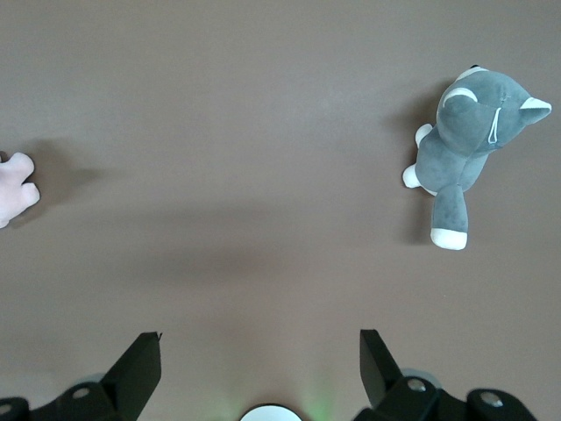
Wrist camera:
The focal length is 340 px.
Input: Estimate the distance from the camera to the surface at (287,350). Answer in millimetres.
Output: 675 mm.
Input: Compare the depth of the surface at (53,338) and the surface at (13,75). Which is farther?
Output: The surface at (53,338).
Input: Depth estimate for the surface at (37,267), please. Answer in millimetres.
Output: 653 mm.
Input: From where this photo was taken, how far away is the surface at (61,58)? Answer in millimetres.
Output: 582 mm.
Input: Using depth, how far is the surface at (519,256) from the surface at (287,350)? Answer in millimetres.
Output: 478 mm.
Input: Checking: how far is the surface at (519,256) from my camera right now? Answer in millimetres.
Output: 630 mm.
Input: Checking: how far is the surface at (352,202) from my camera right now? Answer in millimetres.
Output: 618 mm.
